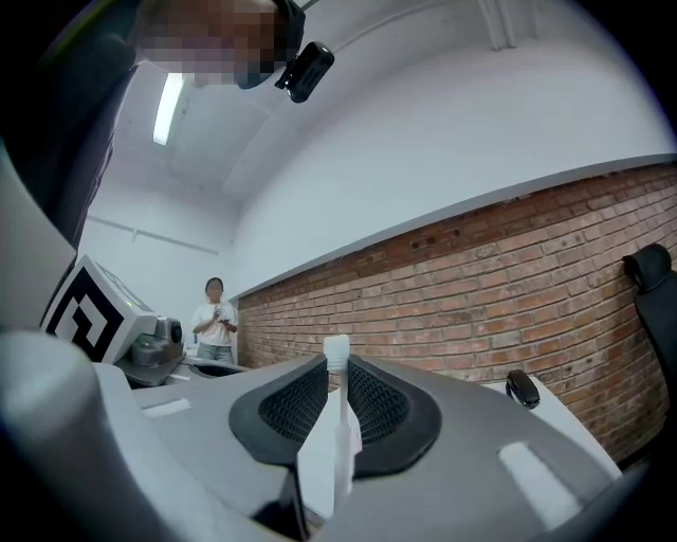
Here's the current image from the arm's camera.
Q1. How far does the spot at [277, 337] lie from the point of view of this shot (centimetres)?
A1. 119.7 cm

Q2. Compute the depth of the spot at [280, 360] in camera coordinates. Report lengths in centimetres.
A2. 111.8 cm

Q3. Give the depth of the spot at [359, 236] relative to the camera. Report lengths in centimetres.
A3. 71.8 cm

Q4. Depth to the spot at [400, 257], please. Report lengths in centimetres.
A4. 71.0 cm

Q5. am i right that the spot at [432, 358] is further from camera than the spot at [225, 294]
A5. no

